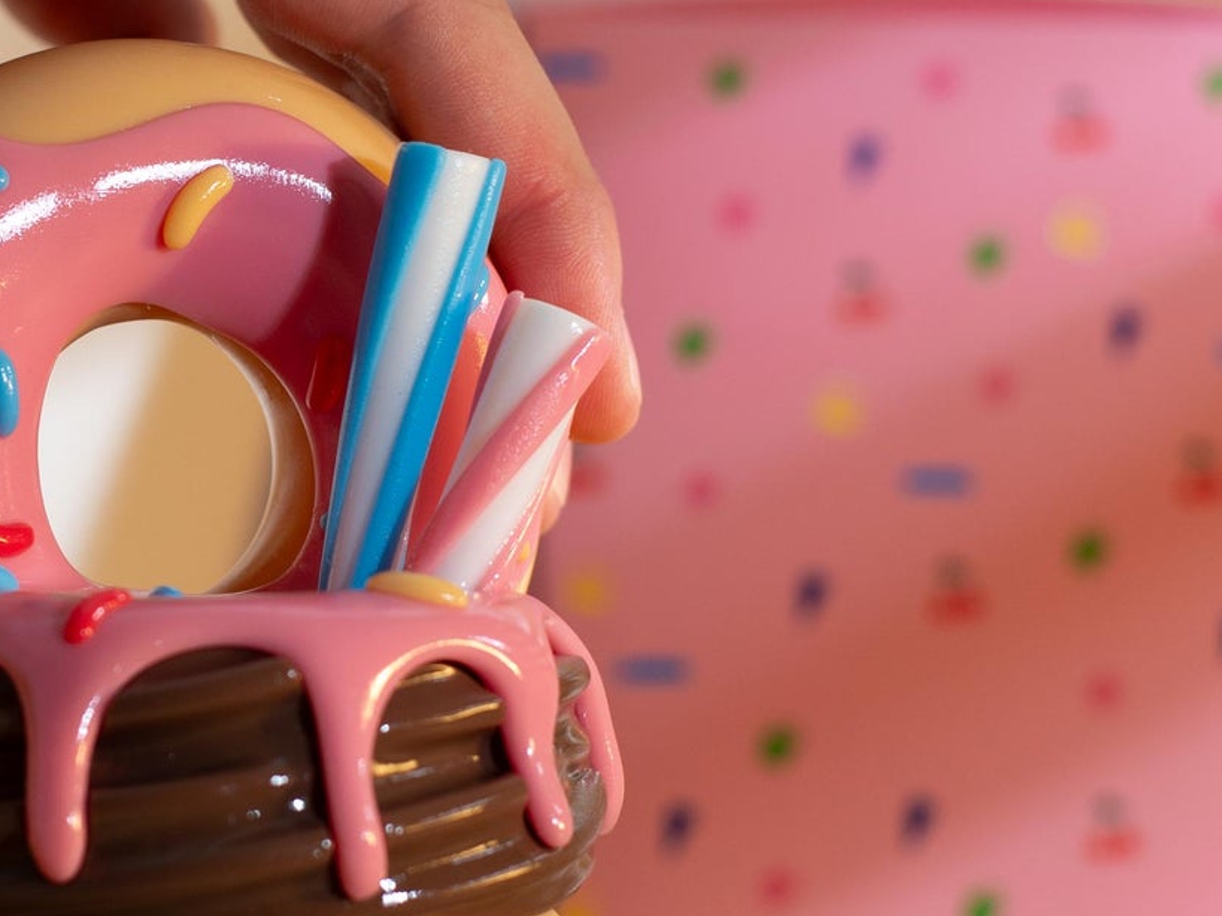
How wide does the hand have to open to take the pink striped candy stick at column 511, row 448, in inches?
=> 0.4 inches
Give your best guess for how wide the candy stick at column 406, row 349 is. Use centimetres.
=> 1.1 centimetres
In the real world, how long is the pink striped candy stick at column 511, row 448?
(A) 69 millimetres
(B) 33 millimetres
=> (B) 33 millimetres
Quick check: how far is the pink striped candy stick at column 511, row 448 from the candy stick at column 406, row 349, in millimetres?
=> 17 millimetres
